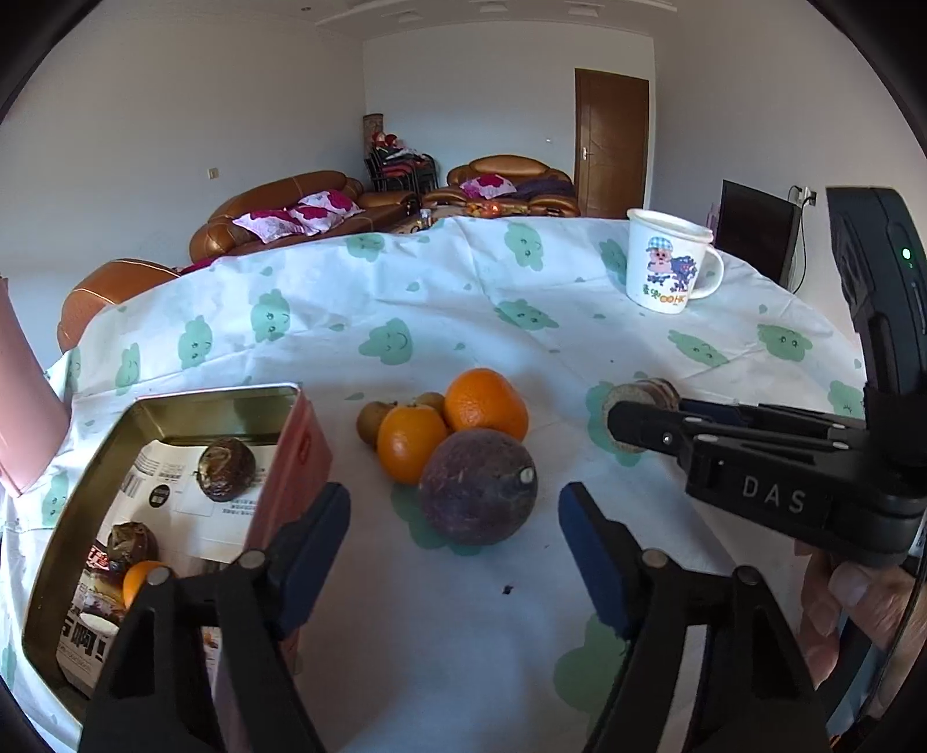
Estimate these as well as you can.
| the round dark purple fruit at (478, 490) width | 4.6cm. |
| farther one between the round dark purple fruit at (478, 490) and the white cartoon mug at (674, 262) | The white cartoon mug. |
